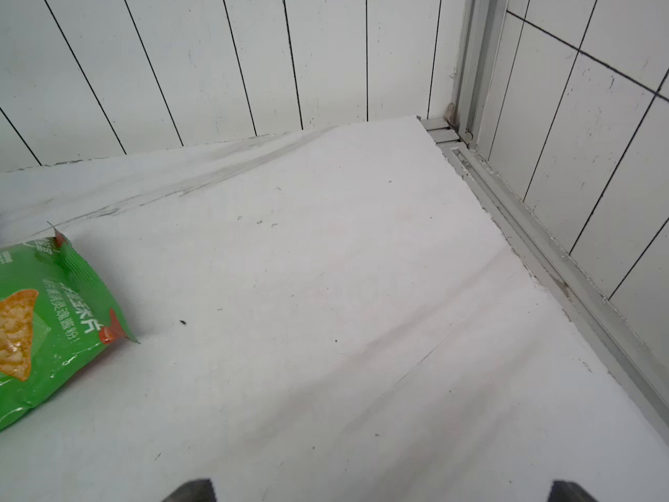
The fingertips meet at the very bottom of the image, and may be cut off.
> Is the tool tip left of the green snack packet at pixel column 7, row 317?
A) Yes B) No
B) No
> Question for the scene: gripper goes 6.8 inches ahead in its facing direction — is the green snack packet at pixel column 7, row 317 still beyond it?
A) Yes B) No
B) No
